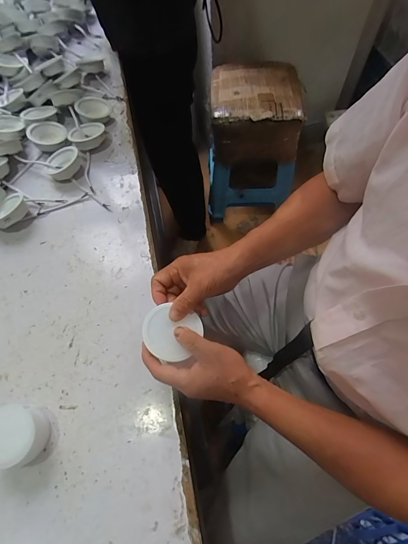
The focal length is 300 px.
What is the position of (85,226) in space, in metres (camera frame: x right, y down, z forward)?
(-0.204, -0.079, 0.524)

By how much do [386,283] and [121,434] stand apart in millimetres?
344

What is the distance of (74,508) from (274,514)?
0.877 ft

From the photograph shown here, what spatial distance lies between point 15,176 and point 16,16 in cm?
57.0

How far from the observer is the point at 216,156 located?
3.718ft

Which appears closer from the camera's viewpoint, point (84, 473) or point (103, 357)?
point (84, 473)

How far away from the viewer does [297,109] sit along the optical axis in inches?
38.18

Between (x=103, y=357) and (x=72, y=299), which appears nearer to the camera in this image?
(x=103, y=357)

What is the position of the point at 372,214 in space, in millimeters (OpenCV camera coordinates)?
(167, -57, 303)

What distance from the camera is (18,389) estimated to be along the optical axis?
0.409 metres

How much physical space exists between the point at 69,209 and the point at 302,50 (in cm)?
112.9

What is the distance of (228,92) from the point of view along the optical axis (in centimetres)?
102.2

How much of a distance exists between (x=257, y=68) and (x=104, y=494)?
4.081ft

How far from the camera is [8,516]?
0.347 meters

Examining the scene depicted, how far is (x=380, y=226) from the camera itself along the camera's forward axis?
290 millimetres

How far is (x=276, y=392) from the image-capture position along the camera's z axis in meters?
0.335

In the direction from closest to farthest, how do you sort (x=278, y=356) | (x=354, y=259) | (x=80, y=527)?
(x=354, y=259) < (x=80, y=527) < (x=278, y=356)

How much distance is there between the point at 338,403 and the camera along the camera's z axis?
391 mm

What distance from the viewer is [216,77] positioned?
105.4 cm

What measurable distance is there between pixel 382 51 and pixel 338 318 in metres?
1.508

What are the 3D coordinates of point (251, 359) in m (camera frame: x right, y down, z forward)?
(0.092, 0.170, 0.592)

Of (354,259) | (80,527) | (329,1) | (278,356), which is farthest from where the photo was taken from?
(329,1)

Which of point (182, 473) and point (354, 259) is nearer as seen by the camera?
point (354, 259)
